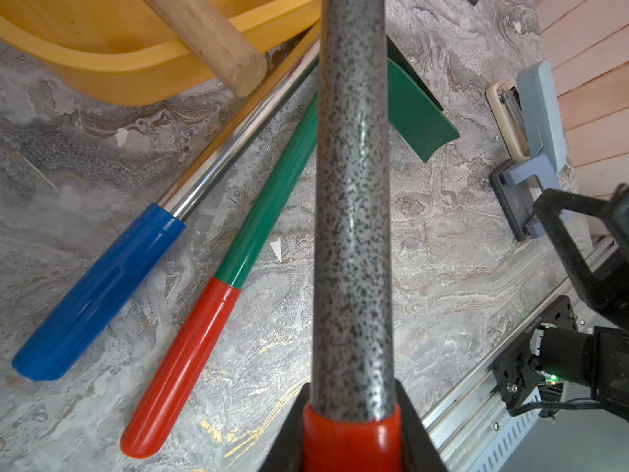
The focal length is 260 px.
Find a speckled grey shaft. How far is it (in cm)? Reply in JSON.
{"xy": [354, 362], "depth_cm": 5.5}
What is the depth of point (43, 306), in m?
0.165
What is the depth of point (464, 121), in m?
0.349
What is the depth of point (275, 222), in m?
0.215
